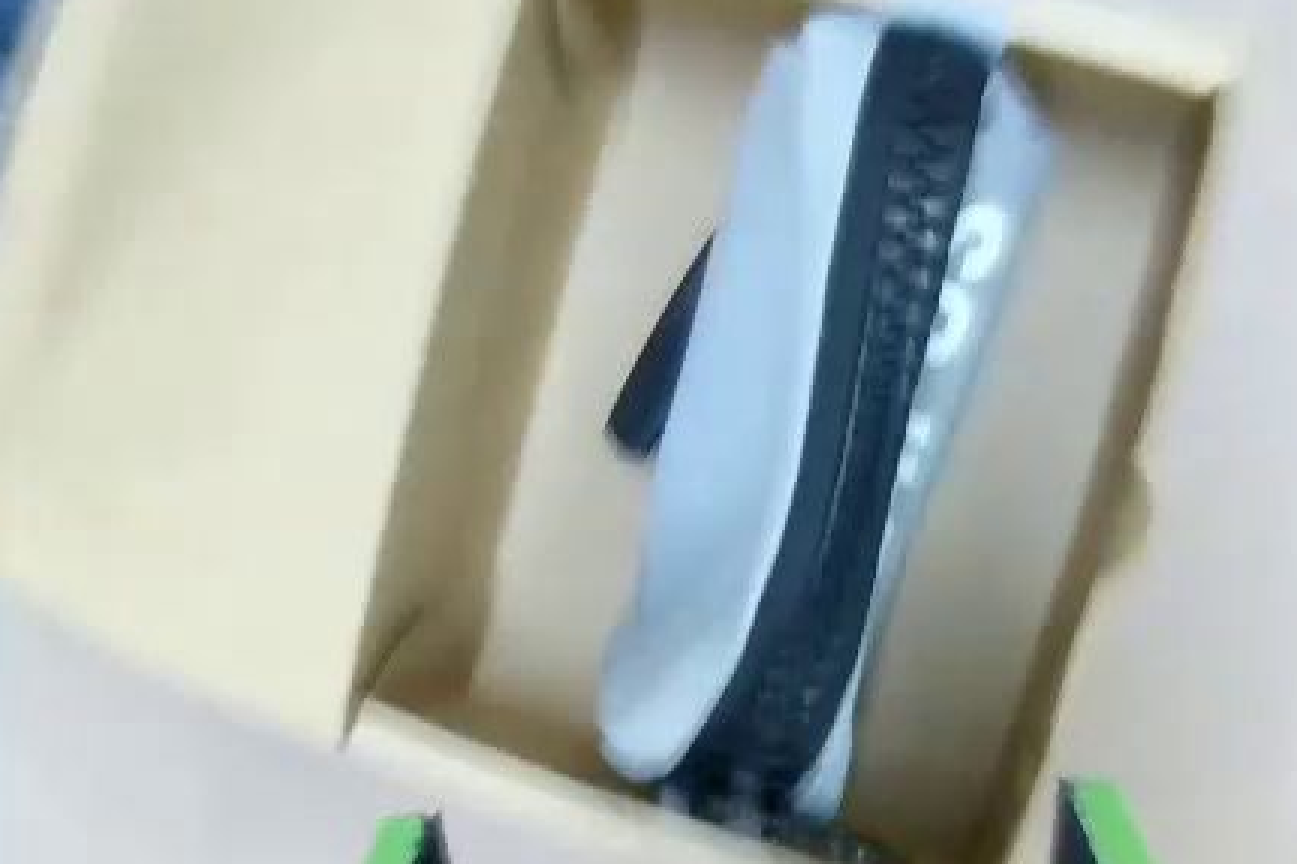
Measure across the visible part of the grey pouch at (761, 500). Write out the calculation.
Physical size ≈ 20.5 cm
Opposite edges: (667, 789), (920, 16)
Apparent size = sqrt((920 - 667)^2 + (789 - 16)^2) = 813 px
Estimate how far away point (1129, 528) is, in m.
0.252
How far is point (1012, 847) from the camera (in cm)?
25.6
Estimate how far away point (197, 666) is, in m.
0.302
